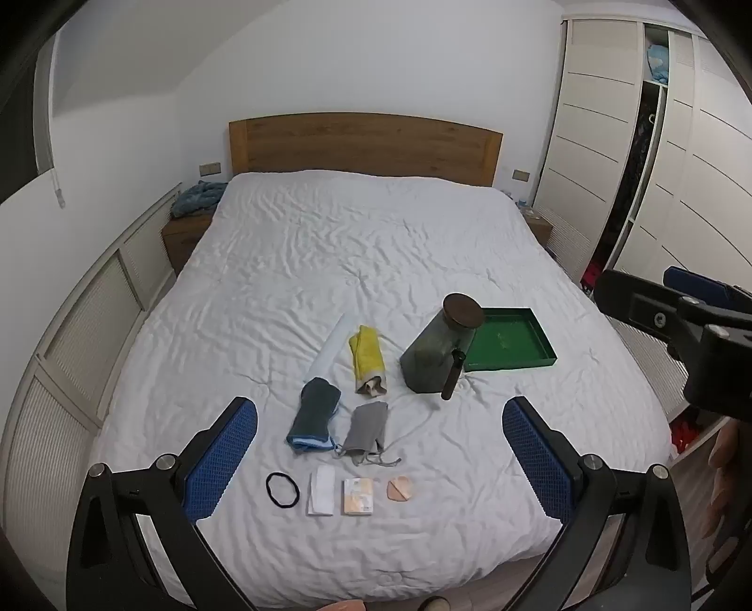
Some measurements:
If this photo were flipped top-to-bottom, on which side of centre would the green tray near (510, 340) be: left or right? Answer: right
From the middle of the image, which direction, right or left, should a sideways sweep go so that it reaches the border having never met the green tray near (510, 340)? Answer: left
